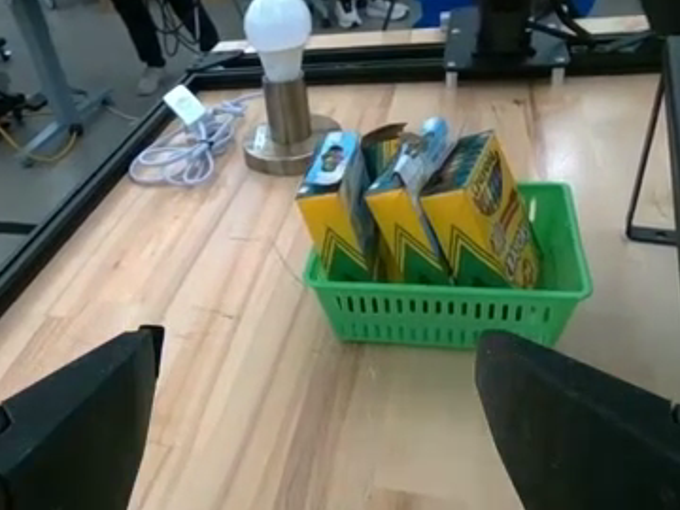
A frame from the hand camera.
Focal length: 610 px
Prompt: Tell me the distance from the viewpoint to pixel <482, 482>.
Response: 30.6 cm

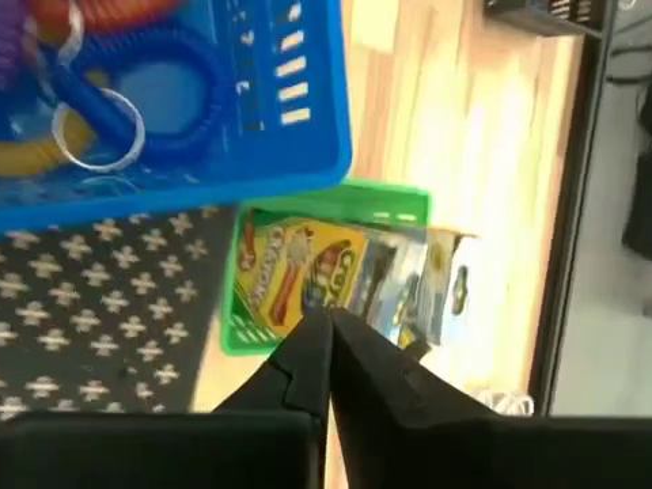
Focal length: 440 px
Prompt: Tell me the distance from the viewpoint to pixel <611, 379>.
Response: 230.9 cm

